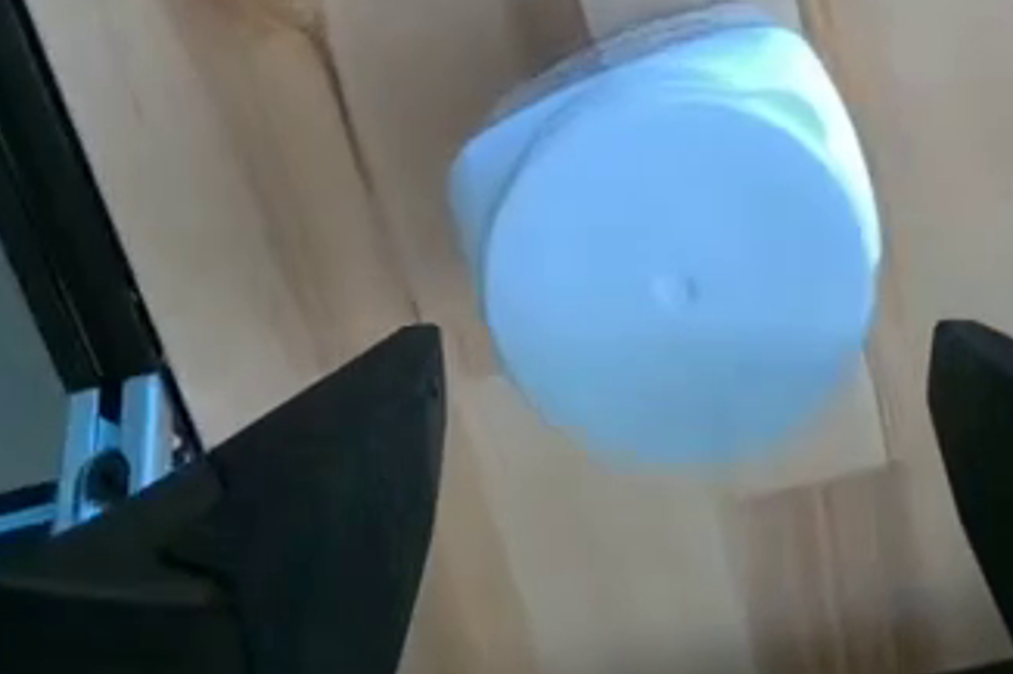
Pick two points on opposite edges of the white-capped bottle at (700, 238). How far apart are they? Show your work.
Physical size ≈ 4.1 cm
Endpoints: (482, 315), (869, 180)
Size in pixels = √((869 - 482)² + (315 - 180)²) = 410 px
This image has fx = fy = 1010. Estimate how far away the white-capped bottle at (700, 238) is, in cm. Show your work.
Distance = focal length × physical size / size in pixels = 1010 × 4.1 / 410 = 10.1 cm
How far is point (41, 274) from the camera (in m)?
0.190
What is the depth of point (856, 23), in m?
0.176
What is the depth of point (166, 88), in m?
0.181
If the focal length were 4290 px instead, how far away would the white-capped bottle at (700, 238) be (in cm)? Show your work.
Distance = focal length × physical size / size in pixels = 4290 × 4.1 / 410 = 42.9 cm
